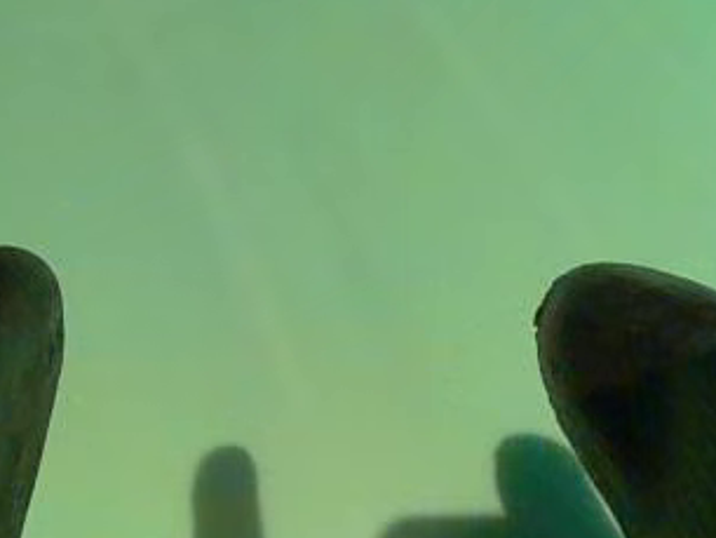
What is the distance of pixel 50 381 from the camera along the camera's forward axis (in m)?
0.100

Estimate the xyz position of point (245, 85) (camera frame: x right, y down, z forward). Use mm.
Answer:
(-34, -55, 285)

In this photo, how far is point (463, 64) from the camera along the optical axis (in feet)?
0.895

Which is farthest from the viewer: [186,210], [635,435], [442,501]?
[186,210]

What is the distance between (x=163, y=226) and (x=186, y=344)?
0.038 meters

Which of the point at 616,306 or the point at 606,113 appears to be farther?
the point at 606,113

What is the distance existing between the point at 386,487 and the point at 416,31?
135 millimetres

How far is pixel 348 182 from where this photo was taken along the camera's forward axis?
26.0 cm

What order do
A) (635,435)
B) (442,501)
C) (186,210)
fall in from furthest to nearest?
(186,210) > (442,501) > (635,435)

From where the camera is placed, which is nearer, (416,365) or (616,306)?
(616,306)

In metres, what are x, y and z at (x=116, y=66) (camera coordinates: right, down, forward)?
(-0.079, -0.065, 0.300)

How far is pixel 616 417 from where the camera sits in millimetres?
92

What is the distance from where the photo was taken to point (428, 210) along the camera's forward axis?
252 mm

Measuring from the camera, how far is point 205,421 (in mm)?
234

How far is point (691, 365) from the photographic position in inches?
3.13

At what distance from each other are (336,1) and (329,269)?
0.312 ft

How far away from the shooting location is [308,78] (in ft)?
0.922

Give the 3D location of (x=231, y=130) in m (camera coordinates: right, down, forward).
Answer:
(-0.038, -0.041, 0.277)

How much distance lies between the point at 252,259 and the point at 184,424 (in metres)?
0.048

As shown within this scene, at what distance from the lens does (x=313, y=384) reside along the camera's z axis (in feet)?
0.767

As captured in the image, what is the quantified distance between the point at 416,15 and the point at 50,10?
5.16 inches
